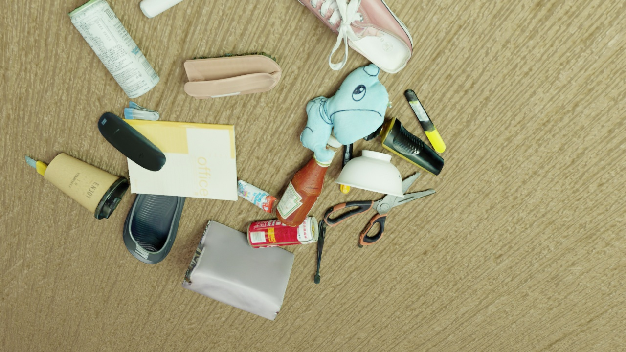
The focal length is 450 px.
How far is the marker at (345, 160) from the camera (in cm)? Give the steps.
Edges: (348, 145), (344, 193)
Physical size across the view ≈ 8.6 cm
Apparent size = √((348 - 344)² + (193 - 145)²) = 48 px
Distance from the camera = focal length · physical size / apparent size = 450 · 8.6 / 48 = 80.6 cm
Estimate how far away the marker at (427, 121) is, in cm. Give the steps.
Edges: (406, 89), (442, 152)
Physical size across the view ≈ 11.5 cm
Apparent size = √((442 - 406)² + (152 - 89)²) = 73 px
Distance from the camera = focal length · physical size / apparent size = 450 · 11.5 / 73 = 70.9 cm
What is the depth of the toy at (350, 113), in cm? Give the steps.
Edges: (302, 144), (384, 87)
Physical size across the view ≈ 15.2 cm
Apparent size = √((384 - 302)² + (144 - 87)²) = 100 px
Distance from the camera = focal length · physical size / apparent size = 450 · 15.2 / 100 = 68.4 cm
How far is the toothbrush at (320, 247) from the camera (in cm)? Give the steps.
Edges: (323, 220), (317, 283)
Physical size across the view ≈ 13.4 cm
Apparent size = √((323 - 317)² + (283 - 220)²) = 63 px
Distance from the camera = focal length · physical size / apparent size = 450 · 13.4 / 63 = 95.7 cm
